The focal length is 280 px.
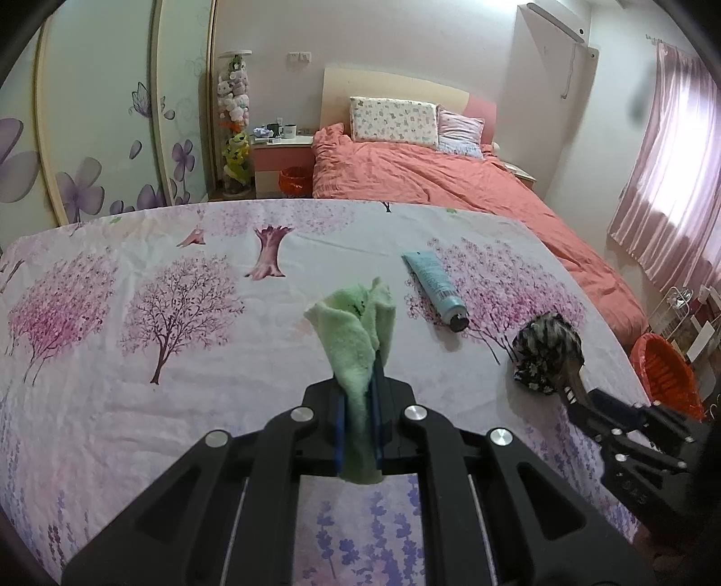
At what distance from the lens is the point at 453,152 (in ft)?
5.842

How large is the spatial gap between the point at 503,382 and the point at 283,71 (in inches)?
87.68

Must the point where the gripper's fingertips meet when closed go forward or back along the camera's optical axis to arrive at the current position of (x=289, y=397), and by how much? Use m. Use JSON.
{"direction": "forward", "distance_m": 0.039}

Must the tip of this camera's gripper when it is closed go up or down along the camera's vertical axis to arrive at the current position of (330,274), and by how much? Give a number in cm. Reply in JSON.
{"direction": "up", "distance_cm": 5.4}

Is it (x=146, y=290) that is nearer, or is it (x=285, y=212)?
(x=146, y=290)

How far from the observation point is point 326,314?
105 millimetres

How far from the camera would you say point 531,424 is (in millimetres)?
168

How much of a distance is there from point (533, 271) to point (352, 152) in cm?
135.9

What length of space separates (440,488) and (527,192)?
1.936 m

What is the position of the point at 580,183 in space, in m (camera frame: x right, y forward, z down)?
(2.287, 2.016, -1.161)

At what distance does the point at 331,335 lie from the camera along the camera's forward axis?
0.102 m

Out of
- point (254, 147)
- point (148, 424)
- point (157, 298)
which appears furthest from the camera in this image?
point (254, 147)

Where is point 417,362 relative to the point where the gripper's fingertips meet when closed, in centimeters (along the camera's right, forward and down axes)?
(4.4, 7.2, 1.6)

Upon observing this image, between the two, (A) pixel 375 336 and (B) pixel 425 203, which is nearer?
(A) pixel 375 336

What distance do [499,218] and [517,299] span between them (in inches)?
8.66

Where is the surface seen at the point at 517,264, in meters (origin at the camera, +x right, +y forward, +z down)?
(0.212, 0.330, -0.042)

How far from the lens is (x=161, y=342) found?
7.04 inches

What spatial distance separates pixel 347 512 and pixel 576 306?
0.352 metres

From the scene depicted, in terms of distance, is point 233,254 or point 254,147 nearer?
point 233,254

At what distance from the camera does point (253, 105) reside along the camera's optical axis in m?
1.607

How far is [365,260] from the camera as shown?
288mm

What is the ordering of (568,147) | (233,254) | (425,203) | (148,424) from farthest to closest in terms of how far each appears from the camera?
1. (568,147)
2. (425,203)
3. (233,254)
4. (148,424)

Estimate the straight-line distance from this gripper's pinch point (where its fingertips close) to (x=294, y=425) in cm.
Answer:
6.3

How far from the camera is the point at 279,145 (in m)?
1.594

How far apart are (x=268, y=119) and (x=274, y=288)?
2.069 meters

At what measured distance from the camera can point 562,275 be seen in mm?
335

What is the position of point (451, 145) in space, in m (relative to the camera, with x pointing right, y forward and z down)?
(0.692, 1.785, -1.121)
